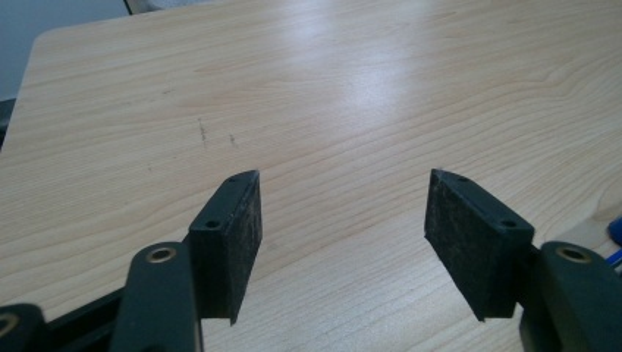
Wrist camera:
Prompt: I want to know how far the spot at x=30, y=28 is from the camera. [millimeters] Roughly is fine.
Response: Approx. 909 millimetres

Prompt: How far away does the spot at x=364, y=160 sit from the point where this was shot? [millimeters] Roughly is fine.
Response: Approx. 232 millimetres

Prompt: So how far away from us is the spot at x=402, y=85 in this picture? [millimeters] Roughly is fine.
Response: Approx. 296 millimetres

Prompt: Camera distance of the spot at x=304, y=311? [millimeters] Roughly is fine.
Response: Approx. 163 millimetres

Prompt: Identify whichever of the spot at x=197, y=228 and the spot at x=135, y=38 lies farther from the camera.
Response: The spot at x=135, y=38

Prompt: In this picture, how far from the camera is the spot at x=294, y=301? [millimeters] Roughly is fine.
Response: Approx. 166 millimetres

